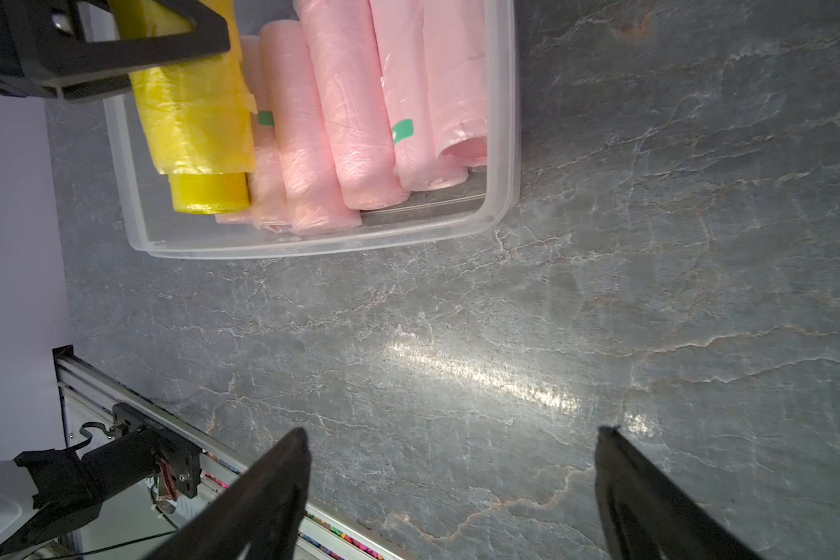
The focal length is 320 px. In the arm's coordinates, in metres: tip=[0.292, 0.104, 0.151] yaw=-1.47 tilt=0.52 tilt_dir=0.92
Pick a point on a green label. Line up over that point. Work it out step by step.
Green label: pixel (404, 129)
Where the gripper would land: (528, 322)
Offset right in the picture ~ -0.072 m
Offset up in the picture ~ 0.118 m
Picture right, in the arm's axes = (cos(yaw), sin(yaw)) = (cos(-1.47), sin(-1.47)) = (0.101, -0.995)
Picture up, in the arm's axes = (-sin(yaw), cos(yaw)) = (0.995, 0.101)
Move = offset right * picture right + offset up * picture up = -0.072 * (0.101, -0.995) + 0.118 * (0.995, 0.101) = (0.110, 0.084) m
Target = tip + move = (0.292, 0.104) + (0.110, 0.084) = (0.402, 0.188) m
Distance to move = sqrt(0.110**2 + 0.084**2) = 0.138 m
Lined up before moving (within 0.02 m)? 0.138 >= 0.02, so no
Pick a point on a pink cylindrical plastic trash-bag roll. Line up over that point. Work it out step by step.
Pink cylindrical plastic trash-bag roll: pixel (334, 12)
Where the gripper would land: (528, 322)
Offset right in the picture ~ -0.117 m
Offset up in the picture ~ 0.186 m
Picture right, in the arm's axes = (cos(yaw), sin(yaw)) = (cos(-1.47), sin(-1.47)) = (0.101, -0.995)
Picture up, in the arm's axes = (-sin(yaw), cos(yaw)) = (0.995, 0.101)
Move = offset right * picture right + offset up * picture up = -0.117 * (0.101, -0.995) + 0.186 * (0.995, 0.101) = (0.173, 0.135) m
Target = tip + move = (0.292, 0.104) + (0.173, 0.135) = (0.465, 0.239) m
Distance to move = sqrt(0.173**2 + 0.135**2) = 0.219 m
Lined up before moving (within 0.02 m)? 0.219 >= 0.02, so no
